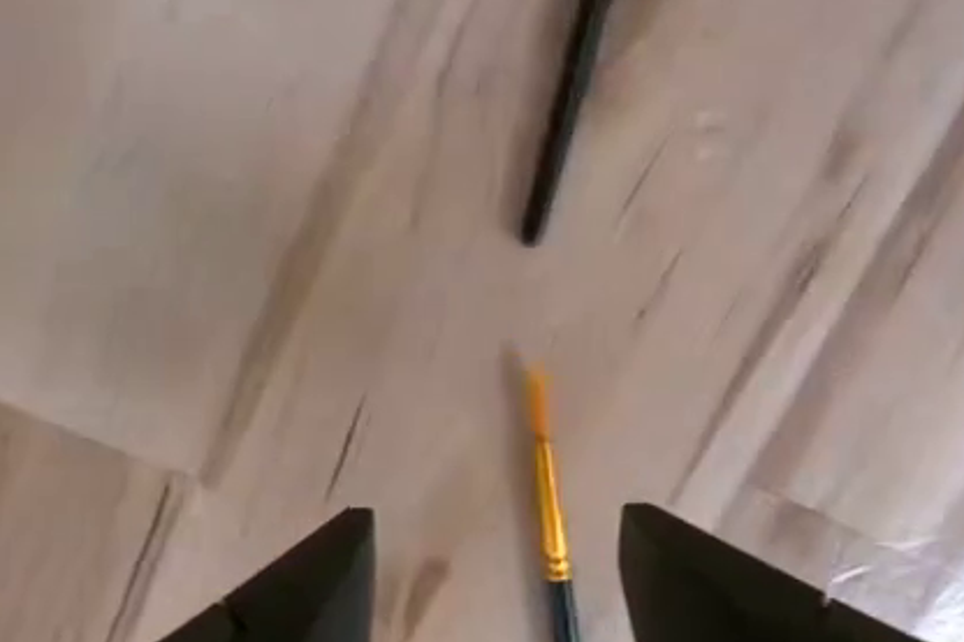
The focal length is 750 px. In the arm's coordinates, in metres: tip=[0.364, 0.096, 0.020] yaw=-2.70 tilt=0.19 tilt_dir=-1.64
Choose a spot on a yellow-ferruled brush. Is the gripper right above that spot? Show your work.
Yellow-ferruled brush: at (550, 515)
Where the gripper would land: (482, 475)
Error right in the picture ~ 0.013 m
Error up in the picture ~ -0.007 m
Picture right, in the arm's axes = (cos(yaw), sin(yaw)) = (cos(-2.70), sin(-2.70)) = (-0.904, -0.427)
Picture up, in the arm's axes = (-sin(yaw), cos(yaw)) = (0.427, -0.904)
Move = error right * picture right + error up * picture up = 0.013 * (-0.904, -0.427) + (-0.007) * (0.427, -0.904) = (-0.015, 0.001) m
New position = tip + move = (0.364, 0.096) + (-0.015, 0.001) = (0.349, 0.097) m
Length of the move = sqrt((-0.015)**2 + 0.001**2) = 0.015 m
Lined up (within 0.02 m)? 0.015 < 0.02, so yes
